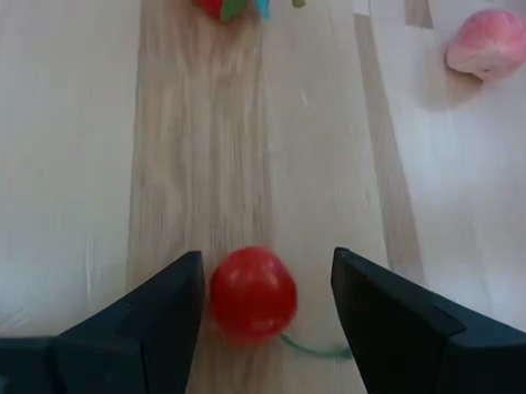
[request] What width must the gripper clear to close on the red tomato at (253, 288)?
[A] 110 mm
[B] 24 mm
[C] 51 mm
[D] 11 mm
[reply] B
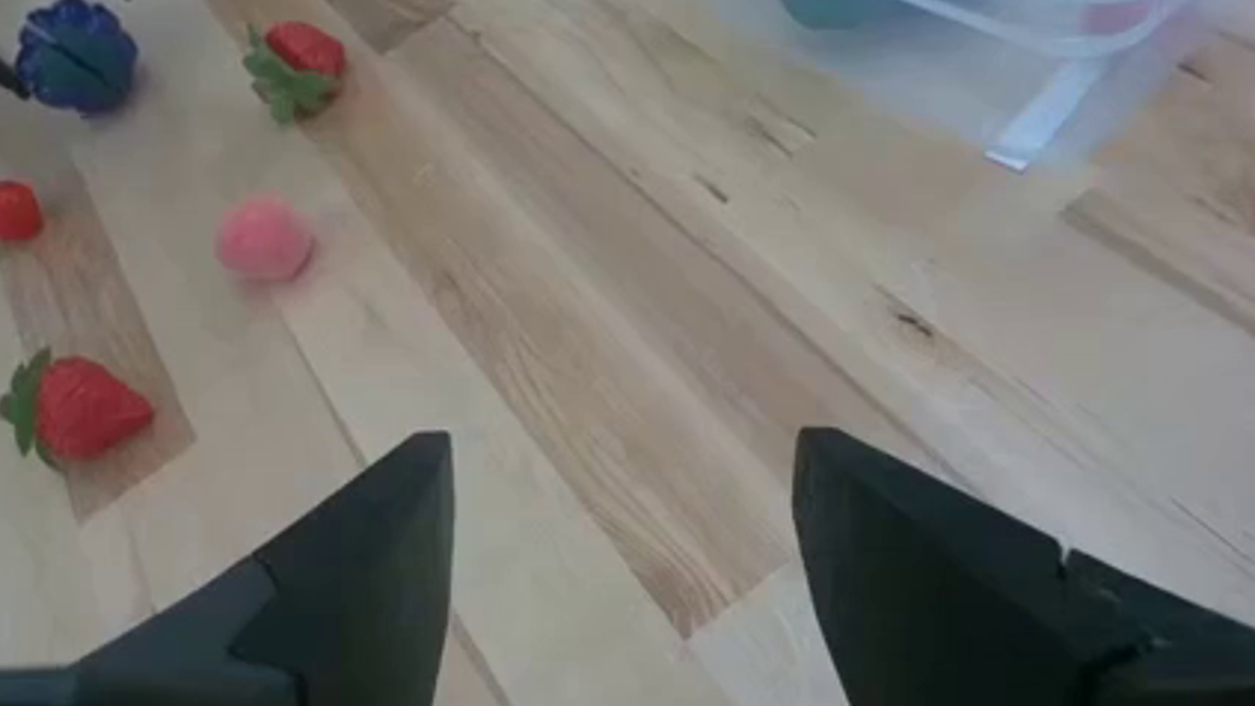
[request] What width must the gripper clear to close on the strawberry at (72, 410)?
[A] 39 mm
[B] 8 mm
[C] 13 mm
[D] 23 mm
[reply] A
